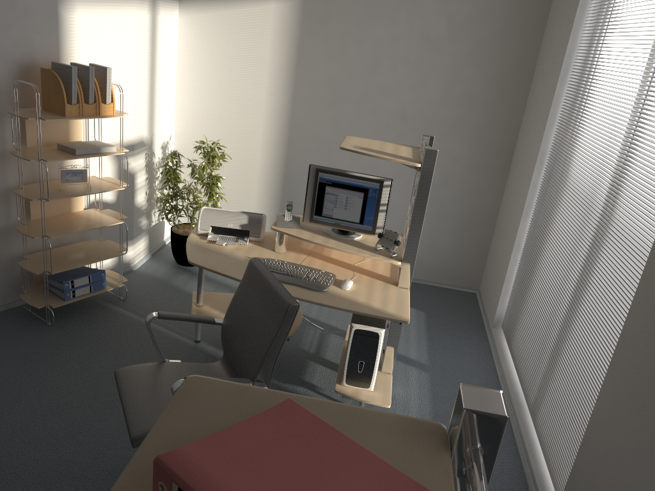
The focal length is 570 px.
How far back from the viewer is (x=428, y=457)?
908mm

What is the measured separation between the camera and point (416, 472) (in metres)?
0.87

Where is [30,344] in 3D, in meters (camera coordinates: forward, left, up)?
(3.57, 1.87, -0.63)

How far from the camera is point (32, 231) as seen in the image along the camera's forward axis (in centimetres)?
366

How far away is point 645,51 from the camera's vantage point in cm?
297

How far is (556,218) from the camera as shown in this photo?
11.8 ft

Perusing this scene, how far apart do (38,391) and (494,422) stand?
300 centimetres

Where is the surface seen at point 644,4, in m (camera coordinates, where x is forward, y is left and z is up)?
(3.09, -1.73, 1.32)

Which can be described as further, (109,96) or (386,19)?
(386,19)

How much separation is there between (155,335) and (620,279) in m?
2.86

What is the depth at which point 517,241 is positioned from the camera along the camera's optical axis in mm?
4262

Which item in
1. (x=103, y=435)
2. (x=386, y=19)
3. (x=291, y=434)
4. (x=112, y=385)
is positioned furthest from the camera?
(x=386, y=19)

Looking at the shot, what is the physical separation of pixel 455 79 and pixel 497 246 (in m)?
1.45

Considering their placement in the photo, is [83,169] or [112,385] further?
[83,169]

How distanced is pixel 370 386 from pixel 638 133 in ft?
6.50

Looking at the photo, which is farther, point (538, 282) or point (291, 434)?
point (538, 282)

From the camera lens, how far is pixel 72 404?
3.11 metres

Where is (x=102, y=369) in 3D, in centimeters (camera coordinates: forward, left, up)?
(344, 136, -75)

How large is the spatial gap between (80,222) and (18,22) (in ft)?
4.24

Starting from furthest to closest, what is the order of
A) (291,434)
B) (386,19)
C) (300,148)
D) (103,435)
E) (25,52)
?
(300,148) > (386,19) > (25,52) > (103,435) > (291,434)

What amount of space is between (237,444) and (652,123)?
273 cm

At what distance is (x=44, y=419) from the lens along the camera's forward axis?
9.75ft

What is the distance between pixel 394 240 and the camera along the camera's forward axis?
333cm
